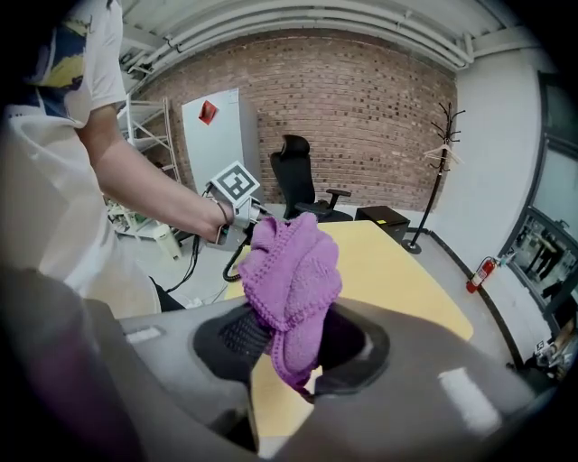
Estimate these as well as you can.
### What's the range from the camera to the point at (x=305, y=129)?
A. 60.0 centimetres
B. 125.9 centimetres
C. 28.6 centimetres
B. 125.9 centimetres

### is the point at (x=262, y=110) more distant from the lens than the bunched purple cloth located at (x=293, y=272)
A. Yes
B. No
A. Yes

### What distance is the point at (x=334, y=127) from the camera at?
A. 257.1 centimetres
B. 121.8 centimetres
B. 121.8 centimetres

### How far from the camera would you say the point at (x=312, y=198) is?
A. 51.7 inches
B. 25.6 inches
A. 51.7 inches

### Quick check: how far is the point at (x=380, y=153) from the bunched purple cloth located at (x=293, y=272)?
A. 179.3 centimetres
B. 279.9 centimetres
A. 179.3 centimetres

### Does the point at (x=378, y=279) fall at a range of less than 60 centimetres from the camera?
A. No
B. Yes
B. Yes

